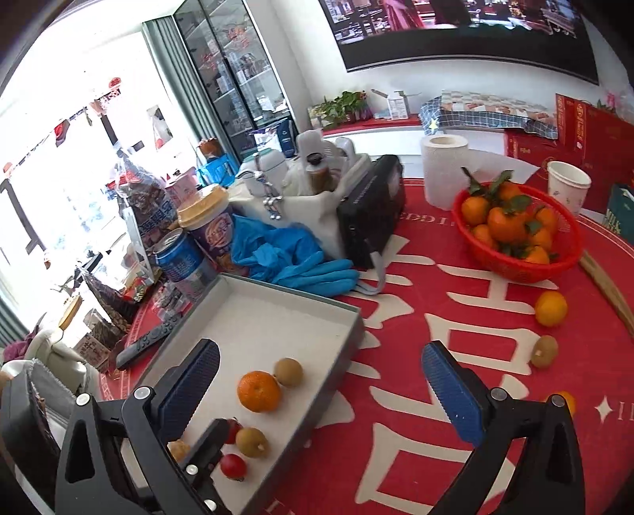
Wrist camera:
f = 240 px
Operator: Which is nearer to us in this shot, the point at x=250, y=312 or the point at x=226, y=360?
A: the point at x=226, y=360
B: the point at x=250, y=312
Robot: A
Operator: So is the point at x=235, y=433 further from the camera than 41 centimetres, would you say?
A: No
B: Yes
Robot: A
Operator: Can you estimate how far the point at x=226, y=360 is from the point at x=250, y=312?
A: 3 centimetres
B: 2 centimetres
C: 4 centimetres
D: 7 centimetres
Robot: D
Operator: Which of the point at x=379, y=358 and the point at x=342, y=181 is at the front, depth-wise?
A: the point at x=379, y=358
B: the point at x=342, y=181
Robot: A
